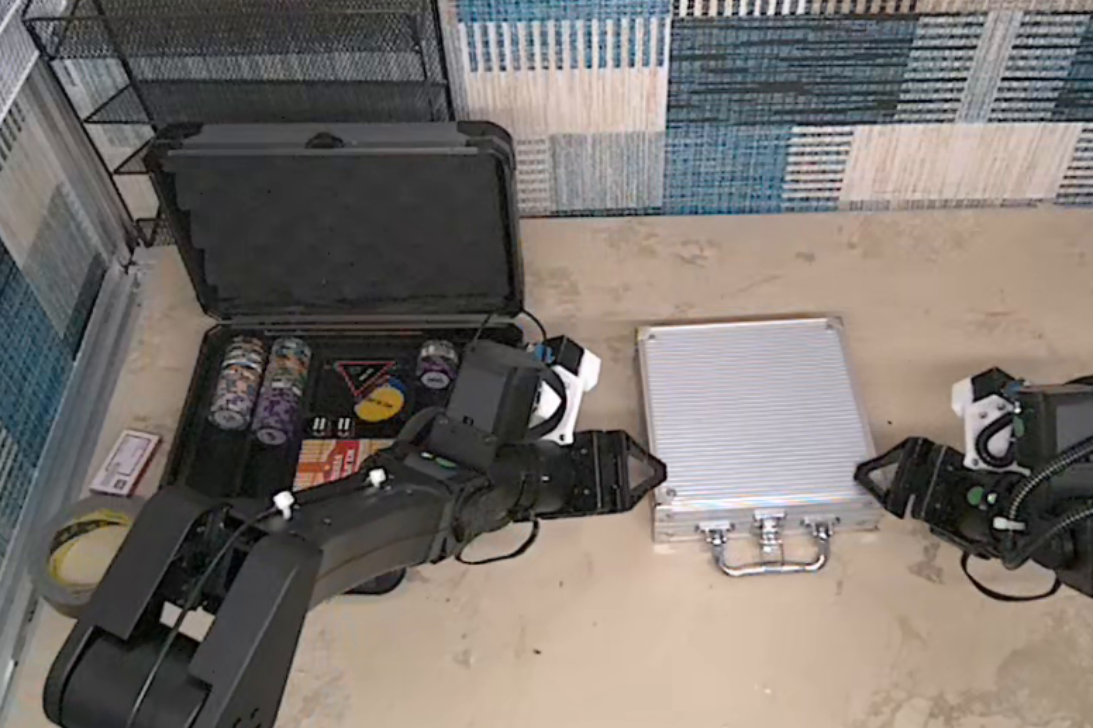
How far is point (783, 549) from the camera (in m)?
0.95
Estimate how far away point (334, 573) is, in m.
0.58
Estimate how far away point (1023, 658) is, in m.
0.91
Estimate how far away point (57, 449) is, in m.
1.11
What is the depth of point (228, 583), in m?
0.50
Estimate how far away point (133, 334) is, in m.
1.15
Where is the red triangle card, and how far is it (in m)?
(361, 375), 1.075 m
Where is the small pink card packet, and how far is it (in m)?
(128, 456), 1.032 m
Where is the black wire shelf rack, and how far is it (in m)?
(141, 38), 1.076 m
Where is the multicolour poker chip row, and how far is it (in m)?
(259, 379), 1.053 m
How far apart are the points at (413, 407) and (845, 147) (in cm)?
56.1
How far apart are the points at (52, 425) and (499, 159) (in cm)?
57.5
